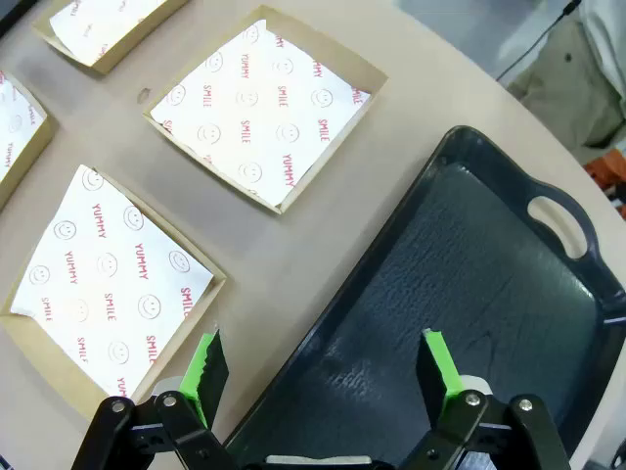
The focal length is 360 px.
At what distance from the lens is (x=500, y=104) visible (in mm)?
306

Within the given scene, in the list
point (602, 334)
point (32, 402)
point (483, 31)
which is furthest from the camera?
point (483, 31)

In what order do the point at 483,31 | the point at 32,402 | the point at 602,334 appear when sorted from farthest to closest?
1. the point at 483,31
2. the point at 602,334
3. the point at 32,402

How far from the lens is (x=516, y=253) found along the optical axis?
275mm

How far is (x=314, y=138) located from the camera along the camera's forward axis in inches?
10.55

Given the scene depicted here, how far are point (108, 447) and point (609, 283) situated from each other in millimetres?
406

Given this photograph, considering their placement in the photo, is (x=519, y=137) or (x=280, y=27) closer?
(x=280, y=27)

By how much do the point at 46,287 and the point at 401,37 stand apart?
1.234ft

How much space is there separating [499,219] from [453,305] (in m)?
0.087

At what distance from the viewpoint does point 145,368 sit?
21.3 cm

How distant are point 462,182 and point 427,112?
7.0cm

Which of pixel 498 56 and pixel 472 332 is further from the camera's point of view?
pixel 498 56

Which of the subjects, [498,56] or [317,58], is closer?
[317,58]

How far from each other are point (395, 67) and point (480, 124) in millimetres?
96

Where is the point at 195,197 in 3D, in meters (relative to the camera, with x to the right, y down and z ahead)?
(-0.089, -0.033, 0.248)

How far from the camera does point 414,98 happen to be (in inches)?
11.39

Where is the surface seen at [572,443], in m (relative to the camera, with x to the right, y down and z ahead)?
(0.242, 0.189, 0.235)

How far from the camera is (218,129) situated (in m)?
0.258

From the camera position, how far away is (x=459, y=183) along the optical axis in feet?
0.909

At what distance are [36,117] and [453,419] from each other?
359 millimetres

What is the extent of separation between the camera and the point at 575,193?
1.000ft

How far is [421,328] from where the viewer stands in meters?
0.251

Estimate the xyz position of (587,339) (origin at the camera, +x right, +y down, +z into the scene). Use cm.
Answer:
(27.2, 9.7, 27.5)
